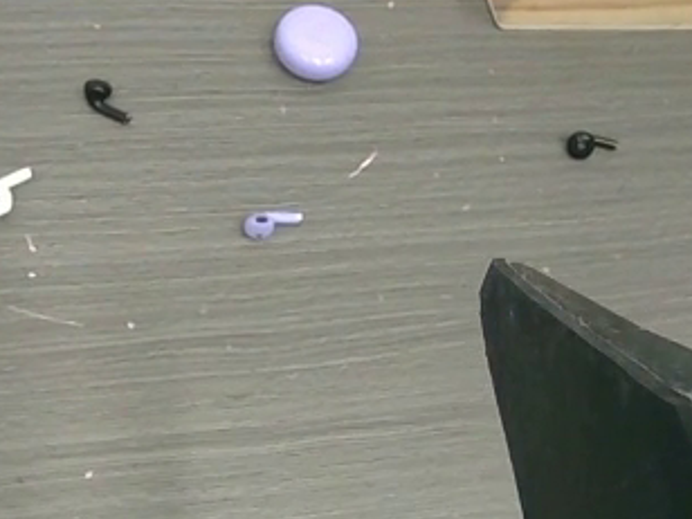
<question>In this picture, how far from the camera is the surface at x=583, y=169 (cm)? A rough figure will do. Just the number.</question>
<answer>53</answer>
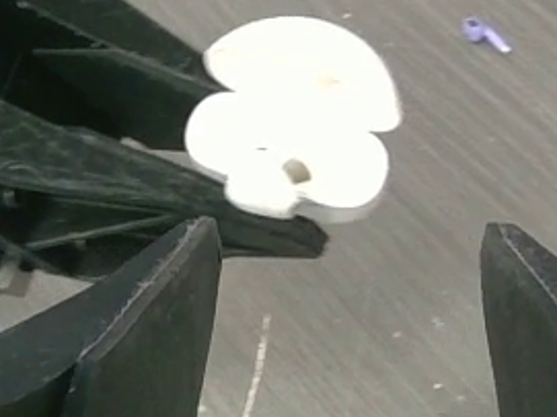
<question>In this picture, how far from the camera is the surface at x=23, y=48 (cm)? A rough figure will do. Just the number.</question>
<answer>22</answer>
